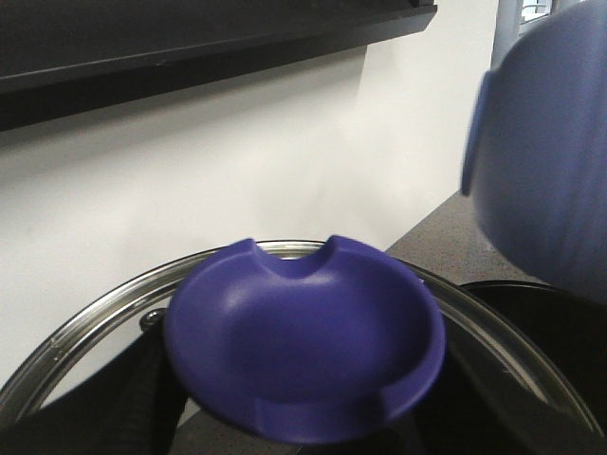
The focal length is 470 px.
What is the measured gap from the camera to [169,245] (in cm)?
36.4

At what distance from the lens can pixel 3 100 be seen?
0.194m

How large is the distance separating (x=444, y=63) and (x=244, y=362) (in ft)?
2.104

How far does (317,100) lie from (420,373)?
1.309 ft

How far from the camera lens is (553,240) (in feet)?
0.729

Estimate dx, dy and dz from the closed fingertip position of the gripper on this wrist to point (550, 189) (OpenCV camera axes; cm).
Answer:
(11.2, -4.2, 9.8)

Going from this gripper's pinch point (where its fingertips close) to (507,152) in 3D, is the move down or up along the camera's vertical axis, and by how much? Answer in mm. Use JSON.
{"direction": "up", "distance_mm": 60}

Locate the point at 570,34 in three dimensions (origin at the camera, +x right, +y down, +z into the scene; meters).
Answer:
(0.113, -0.074, 0.201)

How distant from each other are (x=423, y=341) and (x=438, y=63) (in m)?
0.614

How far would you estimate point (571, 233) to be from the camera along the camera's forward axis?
215 millimetres

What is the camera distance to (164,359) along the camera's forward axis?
104mm

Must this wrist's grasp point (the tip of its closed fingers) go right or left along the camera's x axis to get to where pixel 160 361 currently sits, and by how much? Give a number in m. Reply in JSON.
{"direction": "left", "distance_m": 0.031}

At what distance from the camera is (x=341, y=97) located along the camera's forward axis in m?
0.493

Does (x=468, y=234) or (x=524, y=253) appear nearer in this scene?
(x=524, y=253)

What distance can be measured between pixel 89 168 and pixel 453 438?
0.272 m

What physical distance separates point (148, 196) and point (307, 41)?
159 millimetres

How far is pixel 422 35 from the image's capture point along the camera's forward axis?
0.590 metres

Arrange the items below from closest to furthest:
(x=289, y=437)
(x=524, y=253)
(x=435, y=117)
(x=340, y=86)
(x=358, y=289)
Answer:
(x=289, y=437) → (x=358, y=289) → (x=524, y=253) → (x=340, y=86) → (x=435, y=117)

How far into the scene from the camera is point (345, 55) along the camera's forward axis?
0.478 m

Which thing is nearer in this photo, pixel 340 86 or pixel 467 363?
pixel 467 363

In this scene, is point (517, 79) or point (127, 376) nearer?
point (127, 376)

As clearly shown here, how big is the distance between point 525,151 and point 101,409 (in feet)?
0.676

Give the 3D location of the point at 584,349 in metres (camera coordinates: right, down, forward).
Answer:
(0.216, 0.108, 0.363)

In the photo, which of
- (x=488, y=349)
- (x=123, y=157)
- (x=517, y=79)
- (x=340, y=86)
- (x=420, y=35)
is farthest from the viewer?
(x=420, y=35)

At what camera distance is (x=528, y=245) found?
0.235 meters

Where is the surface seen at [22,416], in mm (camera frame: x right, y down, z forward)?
(-36, 27, 60)

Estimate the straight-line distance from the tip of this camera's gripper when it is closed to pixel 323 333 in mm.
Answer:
13
